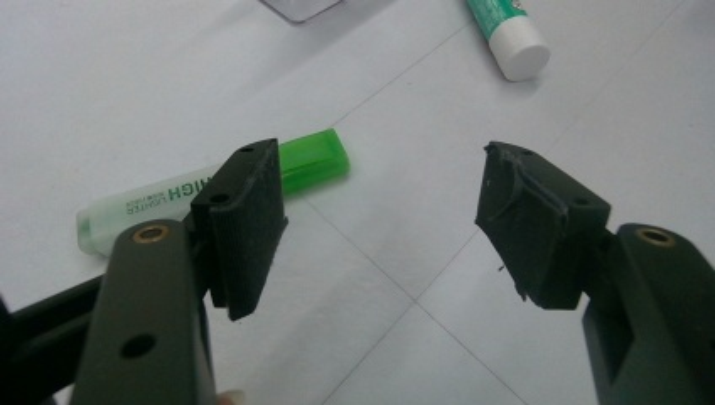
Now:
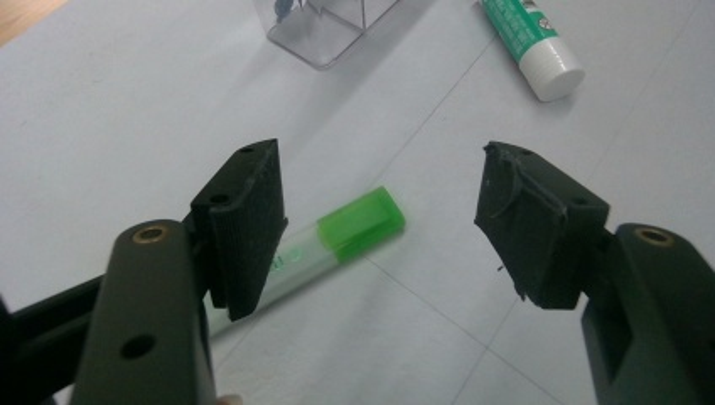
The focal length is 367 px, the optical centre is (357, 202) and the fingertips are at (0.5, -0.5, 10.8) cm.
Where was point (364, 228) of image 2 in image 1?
[304, 163]
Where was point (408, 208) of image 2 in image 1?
[357, 156]
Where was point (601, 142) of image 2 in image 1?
[560, 123]
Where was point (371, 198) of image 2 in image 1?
[319, 137]
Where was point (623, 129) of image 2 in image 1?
[583, 114]
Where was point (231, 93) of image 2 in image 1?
[201, 34]
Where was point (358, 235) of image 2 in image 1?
[296, 169]
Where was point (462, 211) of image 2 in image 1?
[413, 168]
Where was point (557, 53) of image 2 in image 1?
[526, 32]
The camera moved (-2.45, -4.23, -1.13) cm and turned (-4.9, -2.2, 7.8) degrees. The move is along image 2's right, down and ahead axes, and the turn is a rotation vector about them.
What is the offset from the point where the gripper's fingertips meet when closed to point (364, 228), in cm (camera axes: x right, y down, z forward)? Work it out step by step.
Same point in image 1: (304, 163)
Lens distortion: small
Without the rotation = (304, 163) rotated by (4.9, 2.2, -7.8) degrees = (311, 138)
Disparity in y = 138 - 228 = -90 px
Pixels from centre = 138 - 202 = -64 px
Depth = (focal length × move down - pixels from centre × move ahead) / disparity = (367 × (-4.23) - (-64) × (-1.13)) / (-90) = (-1552.41 - 72.32) / (-90) = -1624.73 / (-90) = 18.1 cm
Right of the camera = (x - centre x) × depth / focal length = (364 - 357) × 18.1 / 367 = 0.3 cm
Down from the camera = (y - centre y) × depth / focal length = (228 - 202) × 18.1 / 367 = 1.3 cm
From the fingertips = (right, down, depth) - fingertips = (0.3, 1.3, 18.1) - (0.5, -0.5, 10.8) = (-0.2, 1.8, 7.3) cm
Between the fingers? no
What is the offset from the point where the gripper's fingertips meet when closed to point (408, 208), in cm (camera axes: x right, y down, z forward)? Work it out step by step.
Same point in image 1: (357, 156)
Lens distortion: small
Without the rotation = (357, 156) rotated by (4.9, 2.2, -7.8) degrees = (363, 123)
Disparity in y = 123 - 208 = -85 px
Pixels from centre = 123 - 202 = -79 px
Depth = (focal length × move down - pixels from centre × move ahead) / disparity = (367 × (-4.23) - (-79) × (-1.13)) / (-85) = (-1552.41 - 89.27) / (-85) = -1641.68 / (-85) = 19.3 cm
Right of the camera = (x - centre x) × depth / focal length = (408 - 357) × 19.3 / 367 = 2.7 cm
Down from the camera = (y - centre y) × depth / focal length = (208 - 202) × 19.3 / 367 = 0.3 cm
From the fingertips = (right, down, depth) - fingertips = (2.7, 0.3, 19.3) - (0.5, -0.5, 10.8) = (2.2, 0.8, 8.5) cm
Between the fingers? no
